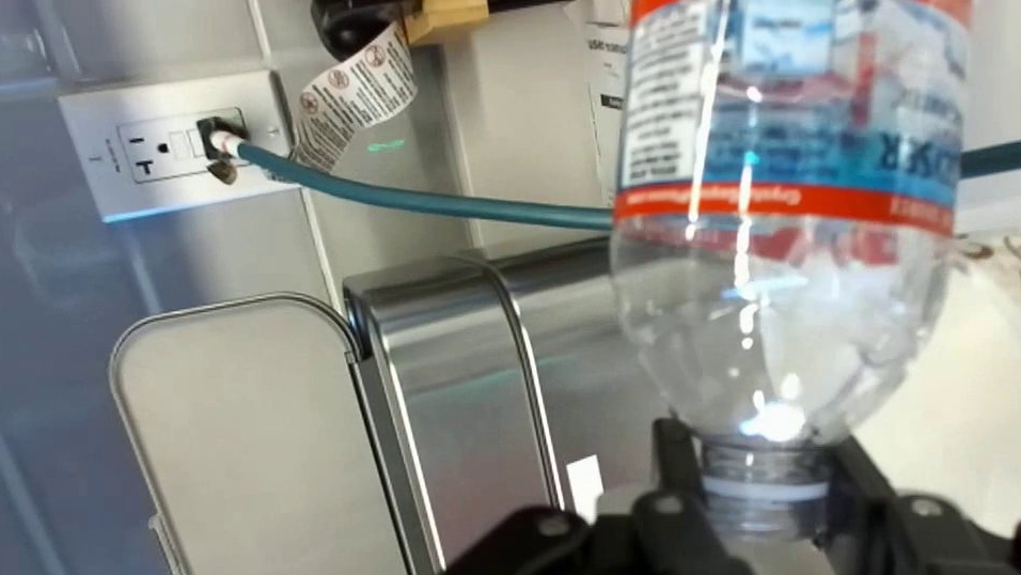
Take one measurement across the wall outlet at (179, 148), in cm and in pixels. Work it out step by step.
Physical size ≈ 6.7 cm
Edge pixels: (168, 83), (190, 206)
Apparent size = √((190 − 168)² + (206 − 83)²) = 125 px
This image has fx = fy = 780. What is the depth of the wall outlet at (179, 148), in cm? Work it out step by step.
Depth = focal length × physical size ÷ apparent size = 780 × 6.7 ÷ 125 = 41.8 cm
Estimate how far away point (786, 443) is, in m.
0.15
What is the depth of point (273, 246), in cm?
49.0
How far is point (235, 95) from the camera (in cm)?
45.4
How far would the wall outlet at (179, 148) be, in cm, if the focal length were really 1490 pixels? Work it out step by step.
Depth = focal length × physical size ÷ apparent size = 1490 × 6.7 ÷ 125 = 79.9 cm
